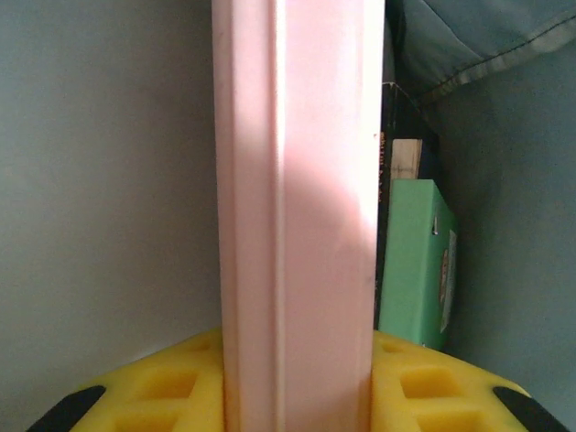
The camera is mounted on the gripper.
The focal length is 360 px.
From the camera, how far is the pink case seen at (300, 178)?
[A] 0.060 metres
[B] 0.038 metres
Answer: A
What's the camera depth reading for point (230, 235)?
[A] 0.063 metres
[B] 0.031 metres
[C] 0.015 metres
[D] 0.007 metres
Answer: A
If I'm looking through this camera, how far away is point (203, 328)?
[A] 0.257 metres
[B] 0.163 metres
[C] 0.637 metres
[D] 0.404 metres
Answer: B
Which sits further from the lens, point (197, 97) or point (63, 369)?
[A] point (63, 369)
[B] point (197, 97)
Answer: B
